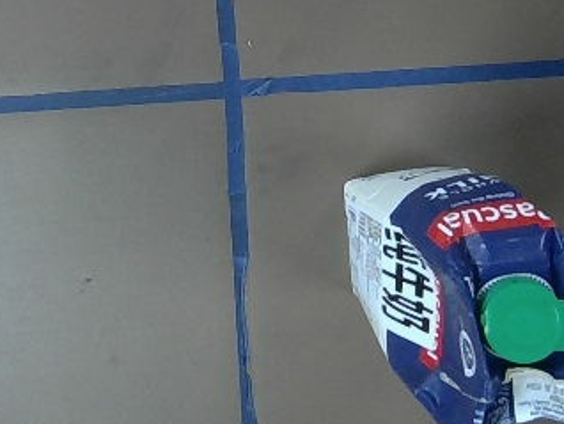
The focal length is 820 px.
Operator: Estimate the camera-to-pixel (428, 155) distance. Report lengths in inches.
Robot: From where the picture was taken, pixel (428, 155) is about 19.3 inches away.
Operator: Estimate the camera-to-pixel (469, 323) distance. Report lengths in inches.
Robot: From where the picture was taken, pixel (469, 323) is about 12.5 inches away.
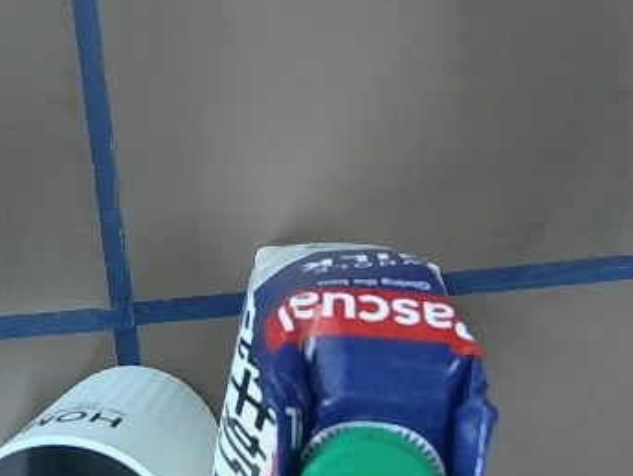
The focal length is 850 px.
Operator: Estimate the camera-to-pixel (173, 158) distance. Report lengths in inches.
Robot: From where the picture was taken, pixel (173, 158) is about 13.6 inches away.
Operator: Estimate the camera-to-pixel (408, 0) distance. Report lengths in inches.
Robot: From where the picture was taken, pixel (408, 0) is about 13.3 inches away.
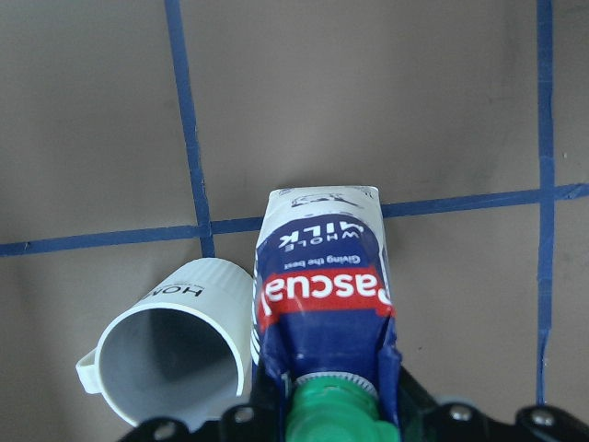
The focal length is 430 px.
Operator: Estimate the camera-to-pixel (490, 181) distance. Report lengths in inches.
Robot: From where the picture was taken, pixel (490, 181) is about 11.7 inches away.
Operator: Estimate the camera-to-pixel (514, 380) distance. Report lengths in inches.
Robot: From where the picture was taken, pixel (514, 380) is about 12.9 inches away.
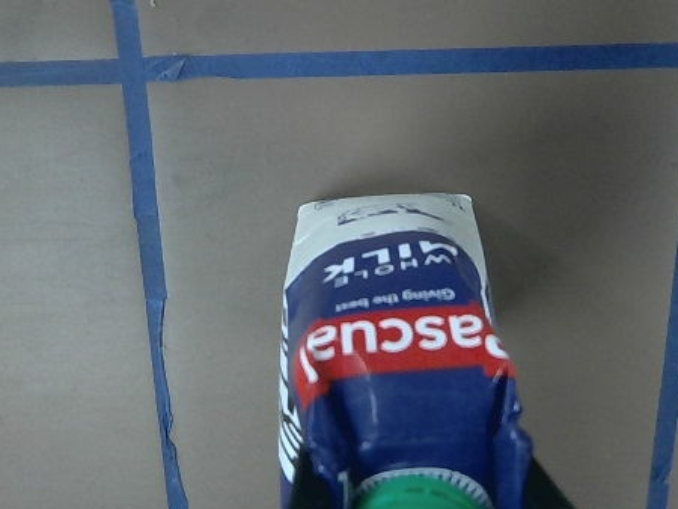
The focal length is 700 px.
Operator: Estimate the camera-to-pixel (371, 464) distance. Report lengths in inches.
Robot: From where the picture was taken, pixel (371, 464) is about 5.3 inches away.
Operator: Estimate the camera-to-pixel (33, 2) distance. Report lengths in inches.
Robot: From where the picture was taken, pixel (33, 2) is about 11.0 inches away.
